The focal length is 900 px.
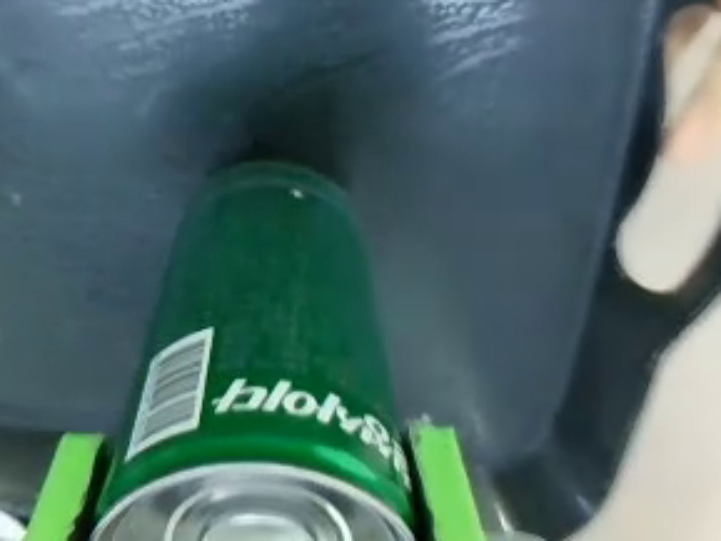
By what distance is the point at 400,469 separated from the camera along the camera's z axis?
0.457 ft

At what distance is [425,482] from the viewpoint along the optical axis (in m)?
0.137

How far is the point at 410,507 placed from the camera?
0.132m

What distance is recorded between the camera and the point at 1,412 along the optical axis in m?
0.319

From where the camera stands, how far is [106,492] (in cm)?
12.9

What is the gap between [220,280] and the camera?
0.587ft

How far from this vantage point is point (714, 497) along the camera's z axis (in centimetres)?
58.6

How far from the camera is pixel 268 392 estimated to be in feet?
0.453

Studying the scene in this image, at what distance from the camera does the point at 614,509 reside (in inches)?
23.21
